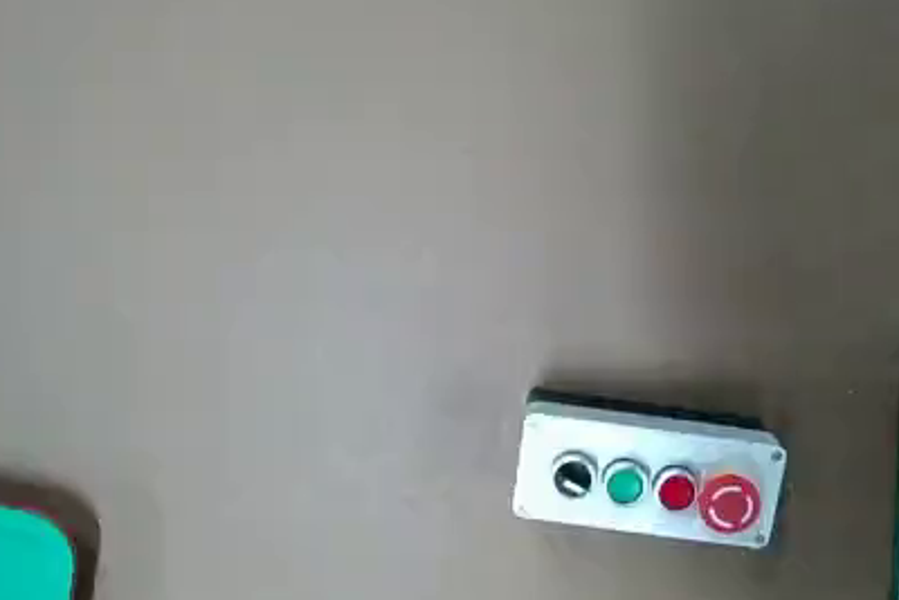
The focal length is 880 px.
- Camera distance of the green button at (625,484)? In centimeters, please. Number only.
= 55.4
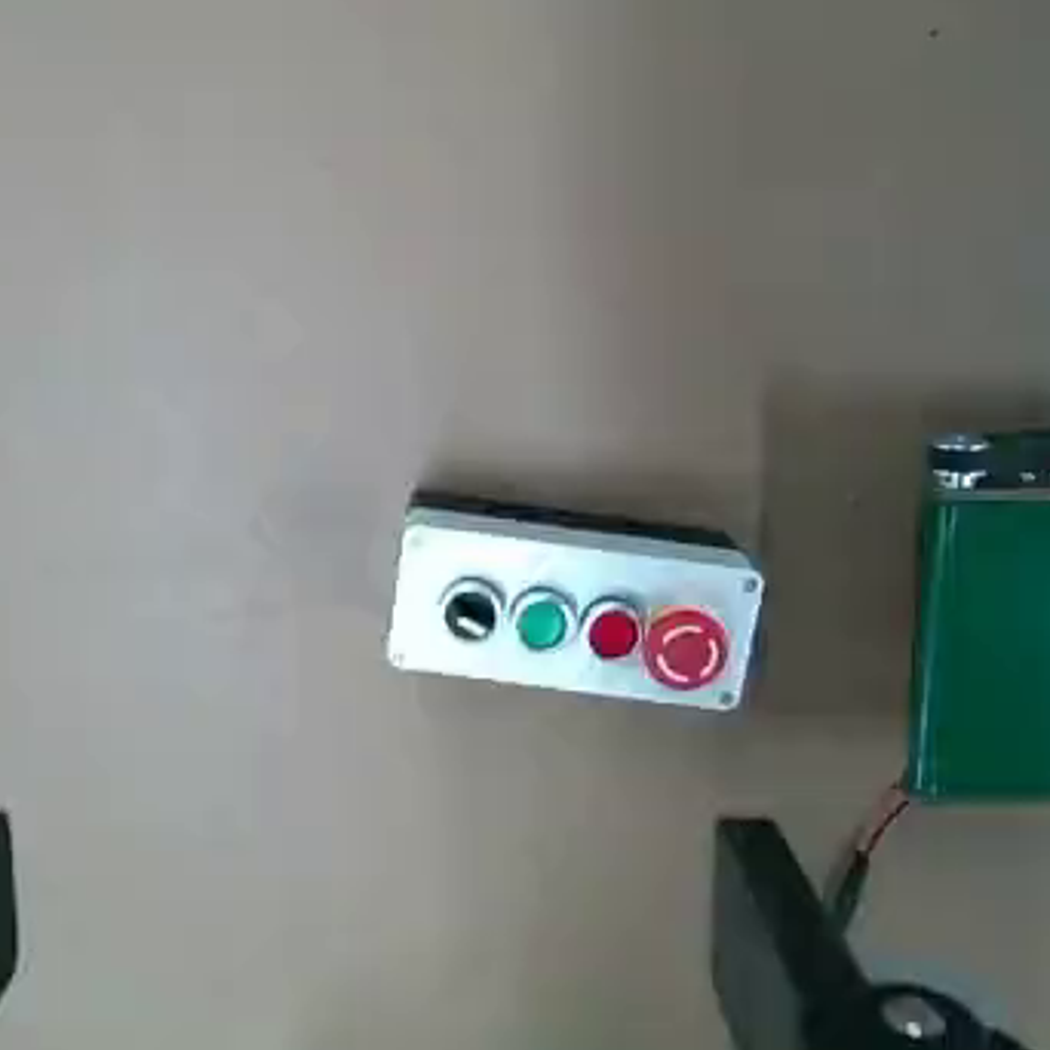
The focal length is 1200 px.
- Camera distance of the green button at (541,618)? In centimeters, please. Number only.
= 55.1
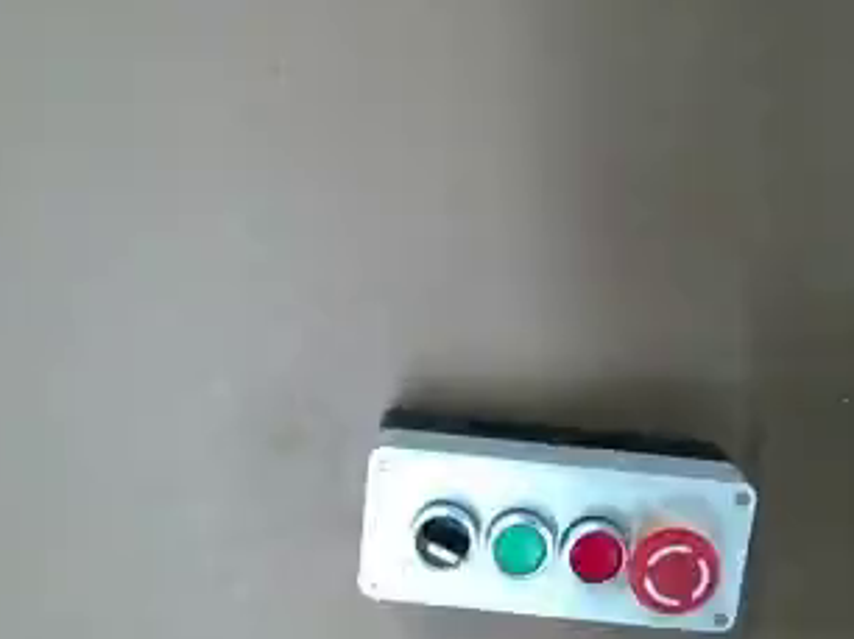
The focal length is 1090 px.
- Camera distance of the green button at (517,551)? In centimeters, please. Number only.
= 46.8
